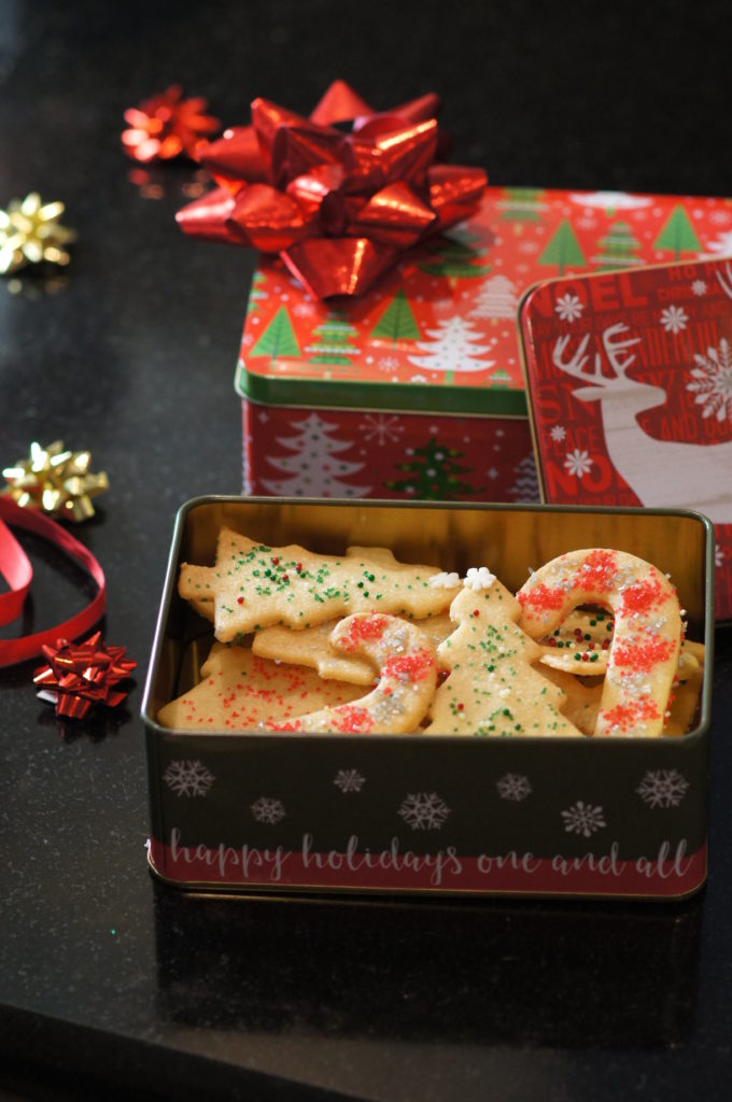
Tell me the distance from the viewpoint to the christmas tree cookie at (305, 585). Answer in cm. Reply in plain English.

Maybe 80.4 cm.

Which is more close to camera, the surface at (78, 153) or the surface at (703, 355)? Reply in plain English.

I'd say the surface at (703, 355).

For the surface at (12, 714) and the cookie tin at (424, 775), how much farther from the camera is the first? Answer in cm. Reply in plain English.

About 12.2 cm.

Camera-to-candy cane cookie at (631, 632) range? Answer in cm. Reply in plain English.

Approximately 77.3 cm.

